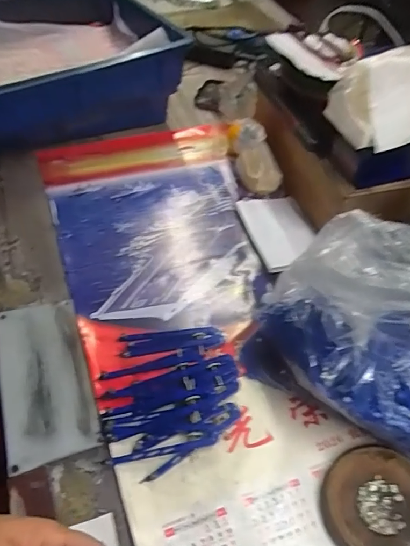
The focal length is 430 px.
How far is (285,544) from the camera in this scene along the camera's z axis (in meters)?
0.385

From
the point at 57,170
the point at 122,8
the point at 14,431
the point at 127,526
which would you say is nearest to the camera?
the point at 127,526

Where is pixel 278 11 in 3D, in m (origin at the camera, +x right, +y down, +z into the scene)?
(0.194, -0.688, 1.225)

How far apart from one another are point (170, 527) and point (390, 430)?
9.04 inches

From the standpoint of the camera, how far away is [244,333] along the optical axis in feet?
1.745

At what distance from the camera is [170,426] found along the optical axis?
0.438m

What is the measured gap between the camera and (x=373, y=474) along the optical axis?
1.400 ft

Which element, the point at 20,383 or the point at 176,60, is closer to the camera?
the point at 20,383

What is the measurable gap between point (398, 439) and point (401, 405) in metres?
0.035

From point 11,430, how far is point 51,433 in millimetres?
42

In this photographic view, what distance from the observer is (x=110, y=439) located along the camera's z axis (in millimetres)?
427

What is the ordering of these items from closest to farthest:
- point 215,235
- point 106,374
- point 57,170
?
point 106,374 → point 215,235 → point 57,170

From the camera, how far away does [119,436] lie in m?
0.427

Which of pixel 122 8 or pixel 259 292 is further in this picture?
pixel 122 8

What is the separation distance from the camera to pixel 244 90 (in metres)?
0.841

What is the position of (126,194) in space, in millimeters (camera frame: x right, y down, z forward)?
(-130, -122, 708)

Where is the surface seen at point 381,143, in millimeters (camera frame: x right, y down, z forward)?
(209, -148, 530)

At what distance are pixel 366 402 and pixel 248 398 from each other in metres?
0.133

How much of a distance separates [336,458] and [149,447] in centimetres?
20.1

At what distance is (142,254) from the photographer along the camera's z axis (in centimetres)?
62.1

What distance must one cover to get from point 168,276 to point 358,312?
0.286 m

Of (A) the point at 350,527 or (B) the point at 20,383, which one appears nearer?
(A) the point at 350,527

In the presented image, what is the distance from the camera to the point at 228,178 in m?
0.743
